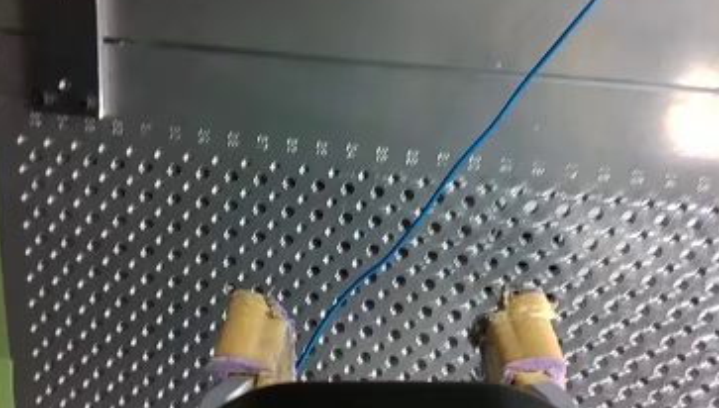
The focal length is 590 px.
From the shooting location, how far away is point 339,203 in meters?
0.40

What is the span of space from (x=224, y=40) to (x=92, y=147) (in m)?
0.12

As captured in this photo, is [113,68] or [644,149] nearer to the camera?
[644,149]

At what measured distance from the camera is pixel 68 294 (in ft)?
1.47

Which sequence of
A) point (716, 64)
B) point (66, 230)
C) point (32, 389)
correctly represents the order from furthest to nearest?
point (32, 389) > point (66, 230) > point (716, 64)

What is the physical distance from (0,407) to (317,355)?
0.26 meters

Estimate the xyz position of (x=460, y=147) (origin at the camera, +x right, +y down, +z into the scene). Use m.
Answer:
(0.064, -0.036, 0.379)

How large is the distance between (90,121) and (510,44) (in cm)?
28.0

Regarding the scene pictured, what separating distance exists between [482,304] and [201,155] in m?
0.21

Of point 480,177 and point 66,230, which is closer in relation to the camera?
point 480,177

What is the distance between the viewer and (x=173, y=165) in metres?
0.41

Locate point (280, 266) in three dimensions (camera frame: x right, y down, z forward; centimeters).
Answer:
(-5.5, 4.4, 41.6)

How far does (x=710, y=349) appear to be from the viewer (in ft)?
1.25

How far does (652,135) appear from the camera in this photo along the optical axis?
359mm

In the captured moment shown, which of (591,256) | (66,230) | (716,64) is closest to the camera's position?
(716,64)

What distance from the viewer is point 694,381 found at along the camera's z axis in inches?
15.29

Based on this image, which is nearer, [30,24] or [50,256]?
[30,24]

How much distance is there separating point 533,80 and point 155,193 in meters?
0.26

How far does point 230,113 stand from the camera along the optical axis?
0.40 metres

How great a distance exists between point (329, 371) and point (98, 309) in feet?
0.58

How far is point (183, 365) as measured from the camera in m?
0.45

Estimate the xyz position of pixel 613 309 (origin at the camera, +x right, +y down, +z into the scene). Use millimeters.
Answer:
(168, 70, 388)

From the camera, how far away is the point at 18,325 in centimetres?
45.9
